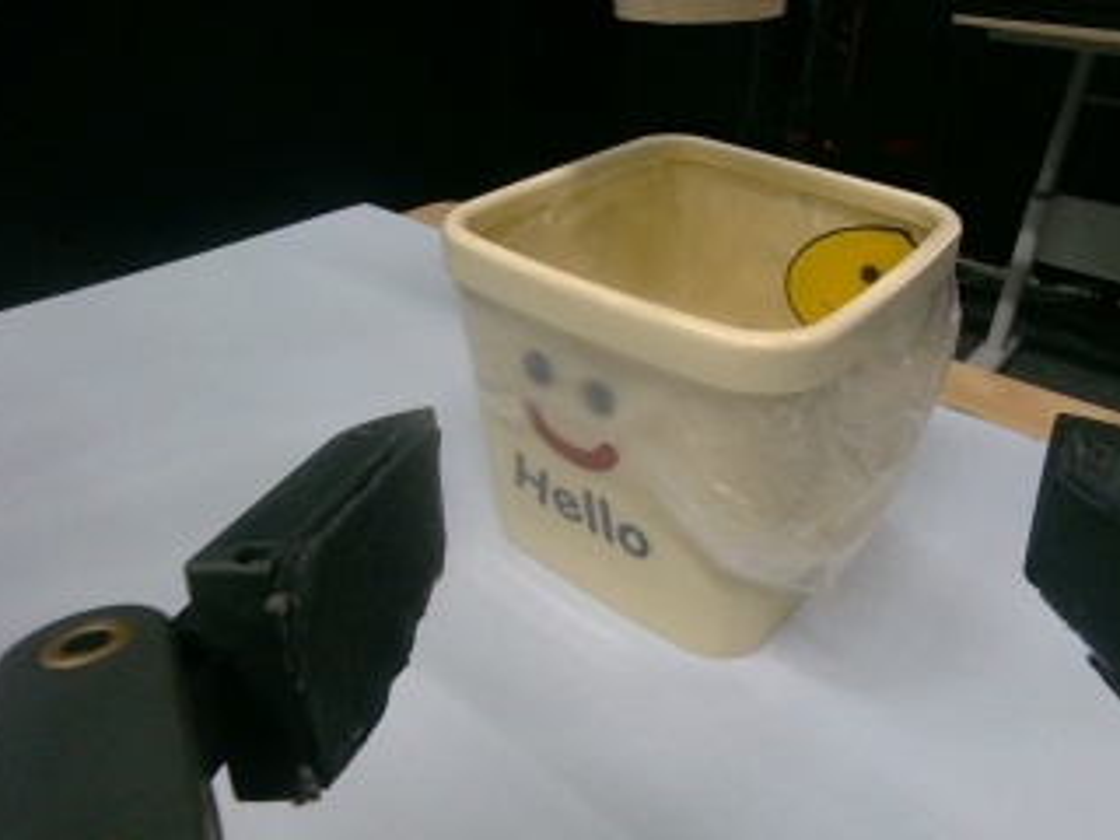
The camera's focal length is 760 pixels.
Question: Teleop here, how wide is the bin so I can set the jaws (centimetres)?
Answer: Roughly 16.5 centimetres.

Question: What is the distance between the camera and the yellow smiley (centimetres)?
Answer: Roughly 33.6 centimetres.

Question: Depth to the bin, please. (Unit: centimetres)
Answer: Roughly 21.8 centimetres.

